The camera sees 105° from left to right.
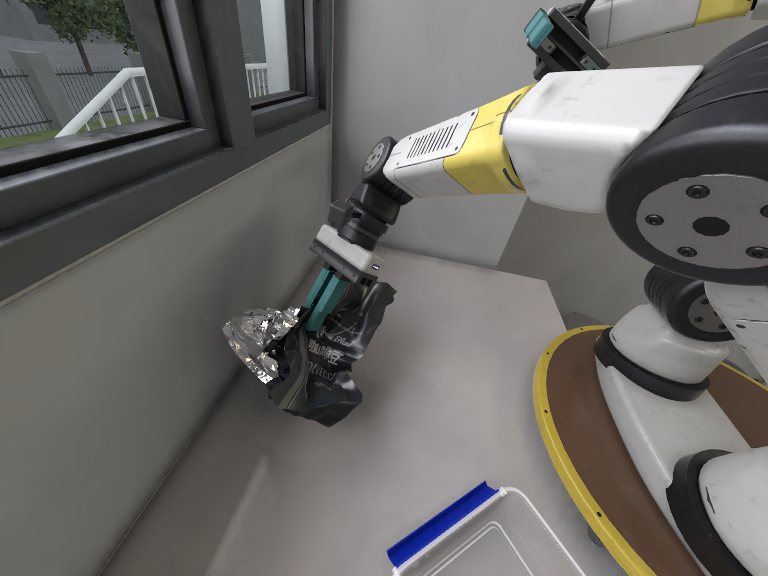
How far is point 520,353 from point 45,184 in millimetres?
788

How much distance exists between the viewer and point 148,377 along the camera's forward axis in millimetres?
360

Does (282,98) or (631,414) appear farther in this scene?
(282,98)

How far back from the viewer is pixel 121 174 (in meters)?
0.291

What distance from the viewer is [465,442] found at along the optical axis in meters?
0.522

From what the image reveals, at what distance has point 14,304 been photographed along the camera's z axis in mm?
220

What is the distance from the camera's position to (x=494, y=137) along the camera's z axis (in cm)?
22.9

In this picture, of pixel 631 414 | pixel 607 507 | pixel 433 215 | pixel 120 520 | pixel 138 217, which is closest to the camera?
pixel 138 217

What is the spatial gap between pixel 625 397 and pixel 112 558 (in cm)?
76.4

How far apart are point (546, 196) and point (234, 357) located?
1.816ft

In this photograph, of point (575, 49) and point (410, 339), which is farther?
point (410, 339)

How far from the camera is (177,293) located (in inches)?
14.85

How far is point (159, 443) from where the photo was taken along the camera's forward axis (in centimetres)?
40.3

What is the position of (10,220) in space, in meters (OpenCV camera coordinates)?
(-0.275, -0.050, 0.219)

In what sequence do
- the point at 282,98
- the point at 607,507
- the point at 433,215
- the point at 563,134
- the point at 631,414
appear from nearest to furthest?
the point at 563,134 < the point at 607,507 < the point at 631,414 < the point at 282,98 < the point at 433,215

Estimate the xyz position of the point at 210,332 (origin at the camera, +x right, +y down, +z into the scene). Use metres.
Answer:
(-0.271, 0.069, 0.463)

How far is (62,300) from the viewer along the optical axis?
0.823ft

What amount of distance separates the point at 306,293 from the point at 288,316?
33.8 centimetres

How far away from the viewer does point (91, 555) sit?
0.334 metres

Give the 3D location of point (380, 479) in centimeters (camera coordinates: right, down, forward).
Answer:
(-0.5, 29.8, 46.1)

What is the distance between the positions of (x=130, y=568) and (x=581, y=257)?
1.840 m

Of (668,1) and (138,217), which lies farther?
(668,1)

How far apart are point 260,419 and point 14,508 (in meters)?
0.280
